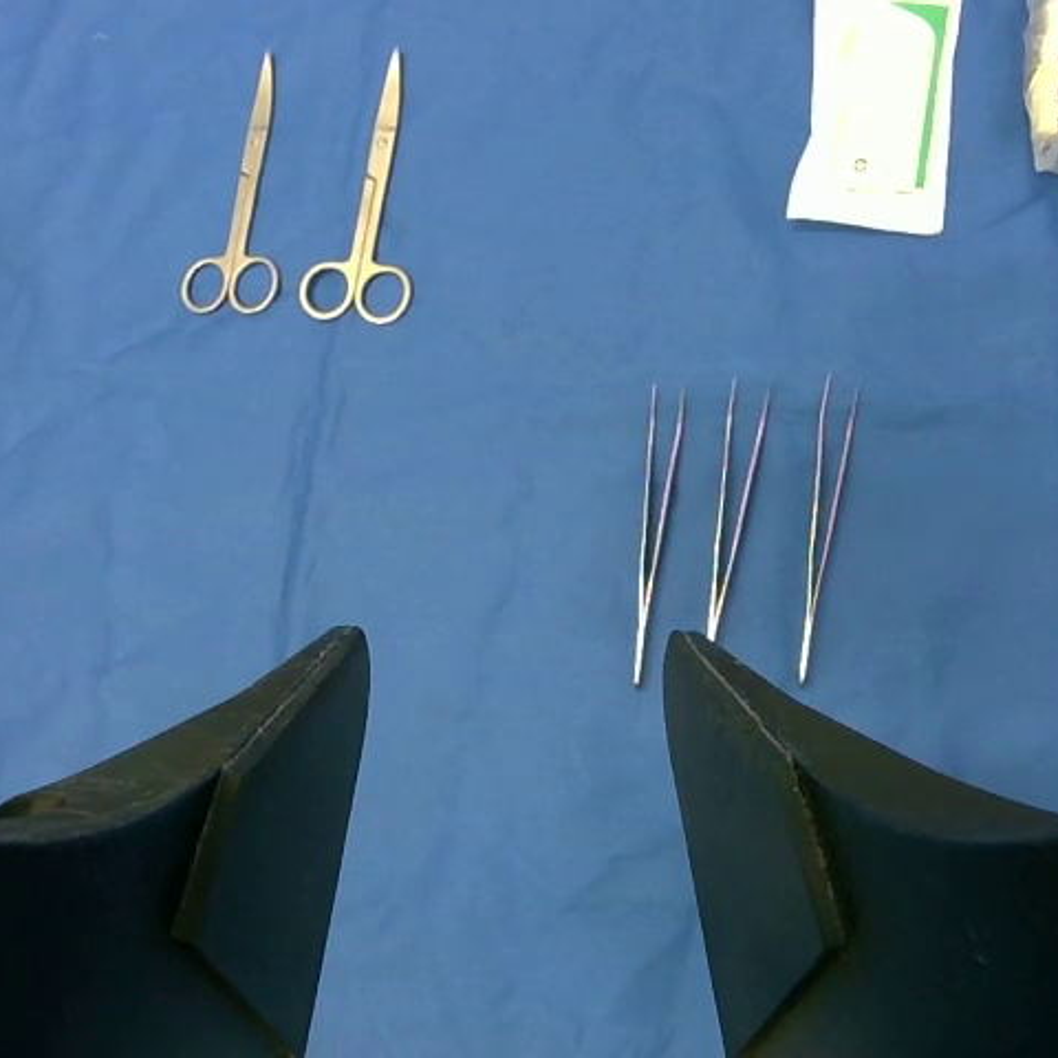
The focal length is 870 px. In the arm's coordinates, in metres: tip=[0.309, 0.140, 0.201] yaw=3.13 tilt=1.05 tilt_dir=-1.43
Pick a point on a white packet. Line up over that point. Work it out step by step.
White packet: pixel (876, 155)
Spot straight below the gripper: (636, 655)
Error right in the image: about 0.101 m
Error up in the image: about 0.200 m
Image right, in the arm's axes = (cos(yaw), sin(yaw)) = (cos(3.13), sin(3.13)) = (-1.000, 0.012)
Image up, in the arm's axes = (-sin(yaw), cos(yaw)) = (-0.012, -1.000)
Move = error right * image right + error up * image up = 0.101 * (-1.000, 0.012) + 0.200 * (-0.012, -1.000) = (-0.103, -0.199) m
New position = tip + move = (0.309, 0.140) + (-0.103, -0.199) = (0.206, -0.059) m
Length of the move = sqrt((-0.103)^2 + (-0.199)^2) = 0.224 m
Lined up before moving (within 0.02 m)? 0.224 >= 0.02, so no
